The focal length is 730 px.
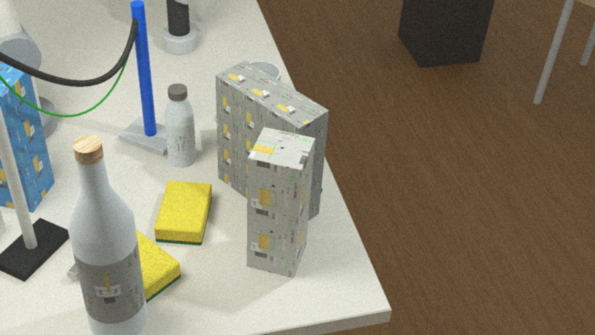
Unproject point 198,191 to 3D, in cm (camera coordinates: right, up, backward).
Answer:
(-15.2, -3.6, -111.7)

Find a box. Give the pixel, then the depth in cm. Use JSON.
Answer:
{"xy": [278, 201], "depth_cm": 94.6}

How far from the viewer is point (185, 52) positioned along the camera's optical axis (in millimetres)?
1451

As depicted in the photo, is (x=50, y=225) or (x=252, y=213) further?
(x=50, y=225)

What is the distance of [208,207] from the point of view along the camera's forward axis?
111.2 centimetres

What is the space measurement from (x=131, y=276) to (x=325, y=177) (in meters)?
0.423

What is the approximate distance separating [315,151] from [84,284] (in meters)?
0.361

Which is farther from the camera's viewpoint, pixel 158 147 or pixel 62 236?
pixel 158 147

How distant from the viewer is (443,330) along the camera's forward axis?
1.908 metres

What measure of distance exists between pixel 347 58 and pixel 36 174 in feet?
6.322

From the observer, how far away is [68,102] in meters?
1.319

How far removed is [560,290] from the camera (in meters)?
2.033

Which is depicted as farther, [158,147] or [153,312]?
[158,147]

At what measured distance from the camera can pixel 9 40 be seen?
3.615 ft

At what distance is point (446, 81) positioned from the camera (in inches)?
109.70

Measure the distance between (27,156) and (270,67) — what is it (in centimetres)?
44.8

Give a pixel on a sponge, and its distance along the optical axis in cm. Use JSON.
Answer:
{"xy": [183, 213], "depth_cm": 108.0}

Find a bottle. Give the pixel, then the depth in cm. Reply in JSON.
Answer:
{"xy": [105, 248], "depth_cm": 82.5}

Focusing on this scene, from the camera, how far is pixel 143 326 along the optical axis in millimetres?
958

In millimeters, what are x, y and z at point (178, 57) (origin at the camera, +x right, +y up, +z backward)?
(-236, 219, -1448)
